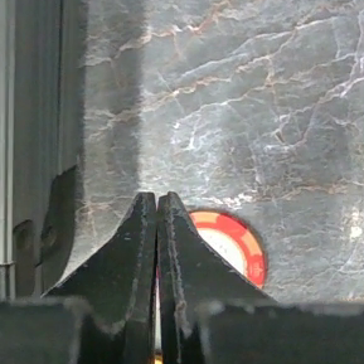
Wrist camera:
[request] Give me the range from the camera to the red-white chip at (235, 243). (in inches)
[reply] It's 7.5 in away.
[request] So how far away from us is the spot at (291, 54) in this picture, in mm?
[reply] Estimated at 175 mm.
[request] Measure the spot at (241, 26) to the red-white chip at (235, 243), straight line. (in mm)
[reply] Best guess: 74 mm.
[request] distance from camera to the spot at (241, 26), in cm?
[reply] About 17.6 cm from the camera.
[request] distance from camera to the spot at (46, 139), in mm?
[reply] It's roughly 166 mm from the lens.
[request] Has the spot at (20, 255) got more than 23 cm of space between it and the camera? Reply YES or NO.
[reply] NO
